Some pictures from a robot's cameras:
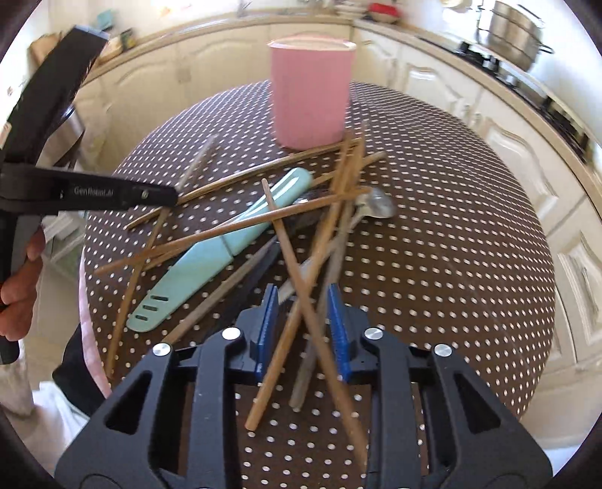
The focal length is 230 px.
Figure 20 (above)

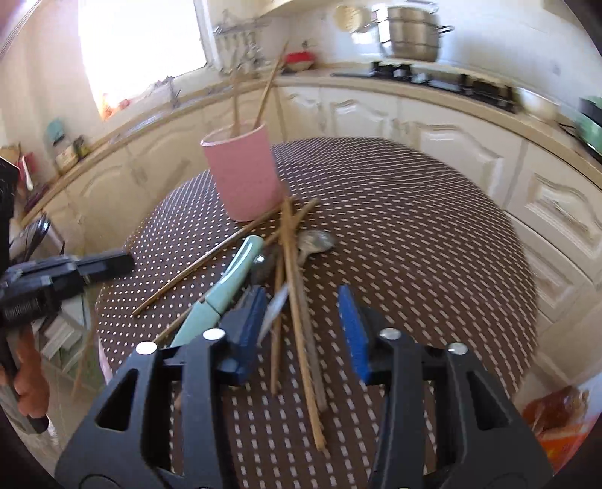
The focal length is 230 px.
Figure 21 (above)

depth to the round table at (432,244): 22 centimeters.
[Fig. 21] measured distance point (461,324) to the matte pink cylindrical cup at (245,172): 27 centimeters.
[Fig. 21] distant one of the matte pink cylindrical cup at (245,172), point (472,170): Point (472,170).
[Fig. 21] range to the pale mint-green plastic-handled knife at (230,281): 21 centimeters.
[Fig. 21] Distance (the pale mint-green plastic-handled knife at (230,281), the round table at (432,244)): 21 centimeters.
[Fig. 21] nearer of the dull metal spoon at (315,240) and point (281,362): Point (281,362).
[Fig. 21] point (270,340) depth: 18 centimeters.
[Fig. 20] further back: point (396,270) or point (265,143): Point (265,143).
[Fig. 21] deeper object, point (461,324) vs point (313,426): Point (461,324).
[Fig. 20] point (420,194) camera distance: 20 centimeters.
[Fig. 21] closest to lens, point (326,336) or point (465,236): Point (326,336).
